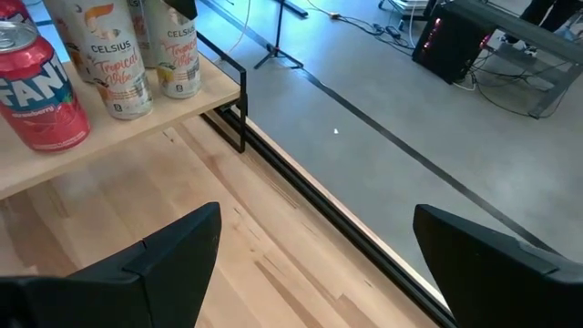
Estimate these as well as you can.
If the items were listed from top to bottom as they appear in the image, would the red can at <43, 113> come before the white can at <170, 27>?
no
Suppose a grasp at the current spot misses the white can at <170, 27>. Seen from the camera, which side of the white can at <170, 27> did the empty grasp land on, left or right?
right
If the wrist camera rolled 180 degrees about its lens axis, on which side of the white can at <170, 27> would the red can at <43, 113> appear, right or left?
right
Turning the photo 90 degrees so its left edge becomes the bottom, would the red can at <43, 113> be below or above the gripper?
below
